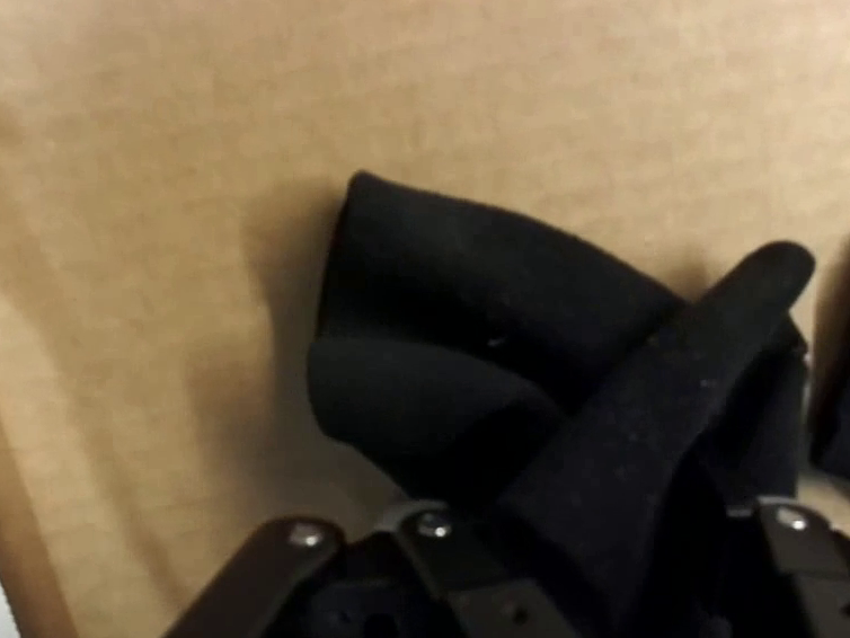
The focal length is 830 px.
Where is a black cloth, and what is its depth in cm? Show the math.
Pixel: (465, 289)
Endpoints: (307, 384), (798, 465)
Size in pixels = √((798 - 307)² + (465 - 384)²) = 498 px
Actual size ≈ 9.4 cm
Distance = focal length · actual size / size in pixels = 830 · 9.4 / 498 = 15.7 cm
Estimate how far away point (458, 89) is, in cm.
15.7
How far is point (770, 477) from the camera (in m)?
0.156
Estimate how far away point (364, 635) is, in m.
0.104
